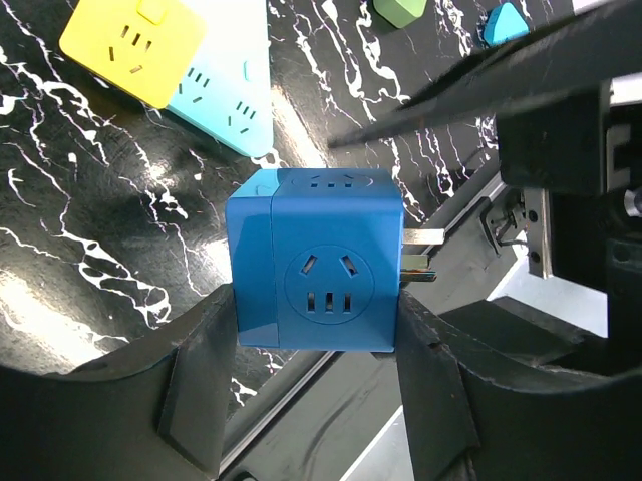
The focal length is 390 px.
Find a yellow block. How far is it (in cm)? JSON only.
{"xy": [138, 44], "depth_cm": 21.6}
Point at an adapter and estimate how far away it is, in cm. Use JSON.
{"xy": [222, 95], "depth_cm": 29.8}
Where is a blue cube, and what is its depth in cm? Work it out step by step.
Pixel: (315, 234)
Edge pixels: (232, 260), (399, 260)
Apparent span = 399 - 232 = 167 px
Real span ≈ 5.6 cm
Depth = focal length · real span / apparent span = 390 · 5.6 / 167 = 13.1 cm
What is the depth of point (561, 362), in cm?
13.7
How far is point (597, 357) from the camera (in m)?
0.136
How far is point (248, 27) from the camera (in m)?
0.293
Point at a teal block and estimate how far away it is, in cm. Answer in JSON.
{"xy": [507, 25], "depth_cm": 49.3}
